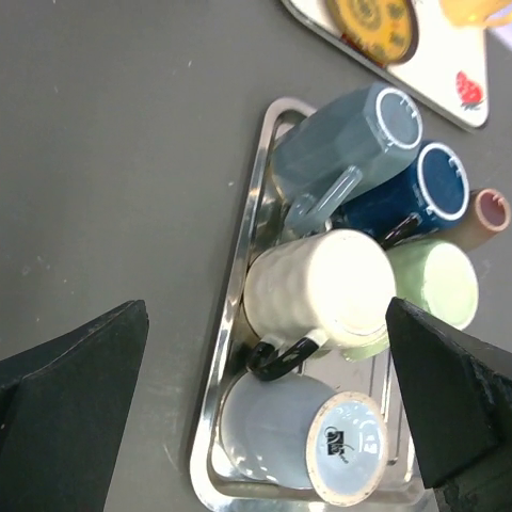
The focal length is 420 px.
### Could you tell me the width of the cream mug at (319,290)?
3.0 inches

### What distance separates the metal tray at (225,491) from the camera?
11.6 inches

### I need the actual distance from the cream mug at (319,290) to the green mug at (435,277), not the on-screen one.
4.6 inches

### Estimate the distance between the camera and the cream mug at (319,290).
10.6 inches

### What is the true length of the cream mug at (319,290), not its size in pixels?
4.5 inches

